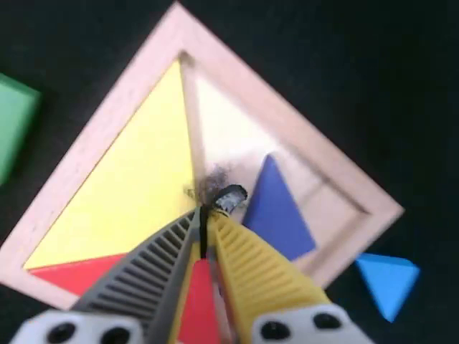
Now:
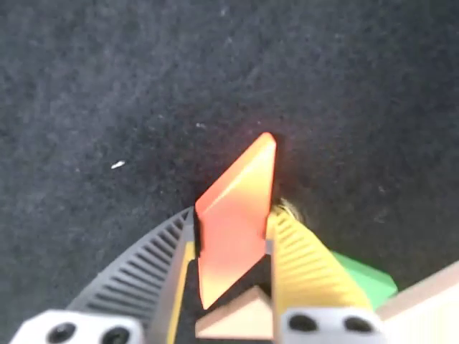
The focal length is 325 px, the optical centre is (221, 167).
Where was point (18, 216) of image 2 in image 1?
out of view
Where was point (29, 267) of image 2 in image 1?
out of view
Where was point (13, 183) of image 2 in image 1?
out of view
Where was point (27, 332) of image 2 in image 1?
on the gripper
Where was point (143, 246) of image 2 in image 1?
on the gripper
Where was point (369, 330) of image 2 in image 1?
on the gripper
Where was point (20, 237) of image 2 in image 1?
out of view
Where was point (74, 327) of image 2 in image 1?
on the gripper
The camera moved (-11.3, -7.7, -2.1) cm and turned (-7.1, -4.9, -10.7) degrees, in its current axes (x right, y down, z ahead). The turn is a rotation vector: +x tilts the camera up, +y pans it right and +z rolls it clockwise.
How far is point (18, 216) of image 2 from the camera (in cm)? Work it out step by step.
Match in image 1: out of view, so can't triangulate
Depth by eye ≈ 12.1 cm
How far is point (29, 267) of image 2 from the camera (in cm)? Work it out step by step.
Match in image 1: out of view, so can't triangulate
Depth by eye ≈ 13.4 cm
